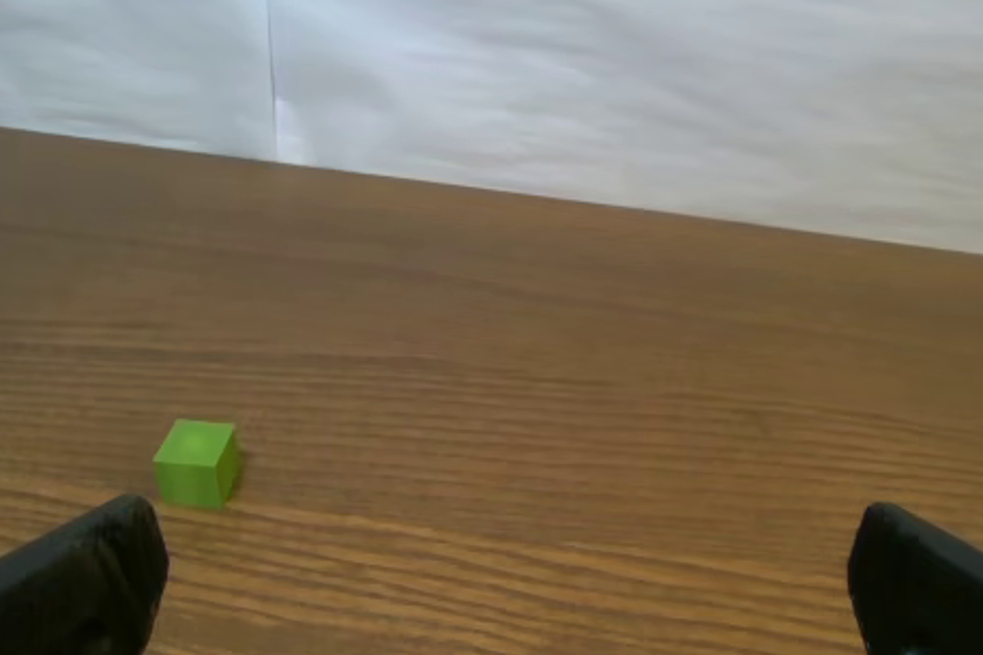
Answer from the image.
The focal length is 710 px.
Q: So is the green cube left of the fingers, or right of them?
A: Left.
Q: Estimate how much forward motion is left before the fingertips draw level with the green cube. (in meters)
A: 0.164 m.
